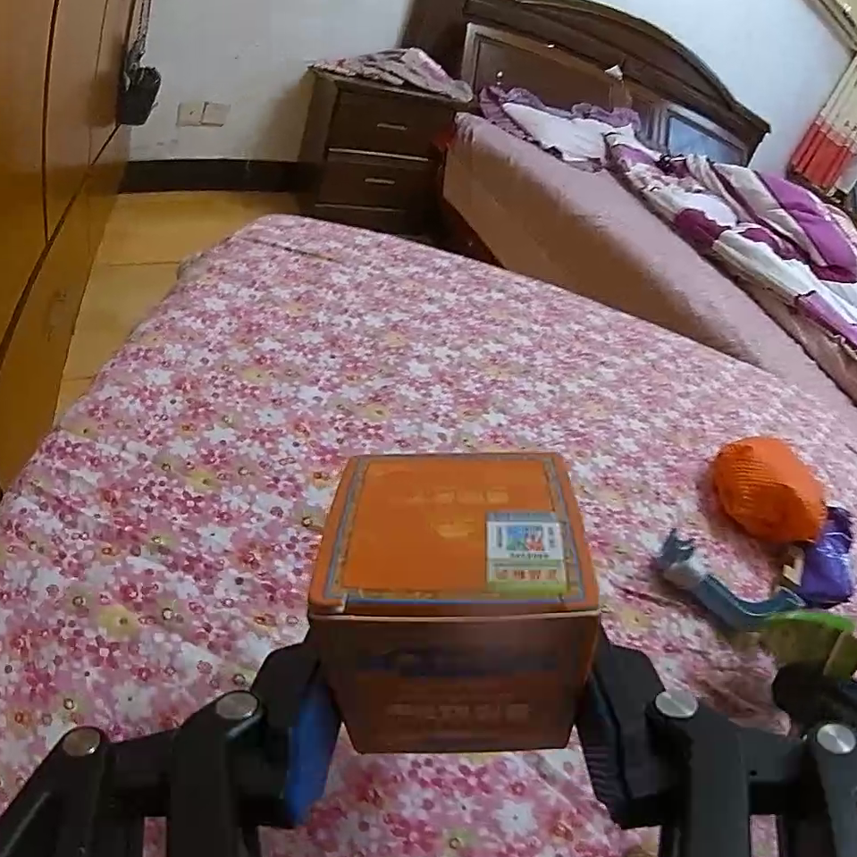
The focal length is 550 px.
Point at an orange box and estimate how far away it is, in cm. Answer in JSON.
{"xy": [453, 601], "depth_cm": 8.0}
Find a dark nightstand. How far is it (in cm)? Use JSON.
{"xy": [369, 141], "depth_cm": 148.7}
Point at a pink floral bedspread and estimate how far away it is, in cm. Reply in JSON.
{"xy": [130, 581], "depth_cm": 15.6}
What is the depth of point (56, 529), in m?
0.156
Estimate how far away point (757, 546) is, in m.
0.272
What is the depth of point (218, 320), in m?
0.266
